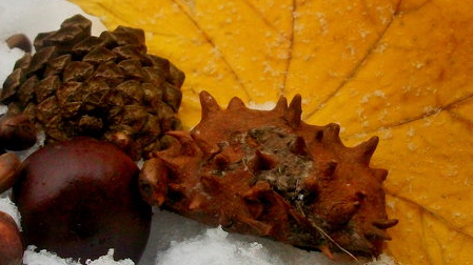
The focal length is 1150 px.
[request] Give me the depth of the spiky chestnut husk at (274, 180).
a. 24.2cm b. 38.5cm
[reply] a. 24.2cm
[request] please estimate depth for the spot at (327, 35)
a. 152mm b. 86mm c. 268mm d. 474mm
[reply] c. 268mm
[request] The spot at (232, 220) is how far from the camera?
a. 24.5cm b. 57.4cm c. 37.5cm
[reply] a. 24.5cm
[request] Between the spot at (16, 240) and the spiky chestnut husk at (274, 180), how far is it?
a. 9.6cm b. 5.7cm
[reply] b. 5.7cm
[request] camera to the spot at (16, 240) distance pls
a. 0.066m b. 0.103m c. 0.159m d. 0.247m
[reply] d. 0.247m
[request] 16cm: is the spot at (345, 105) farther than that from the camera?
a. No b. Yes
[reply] b. Yes
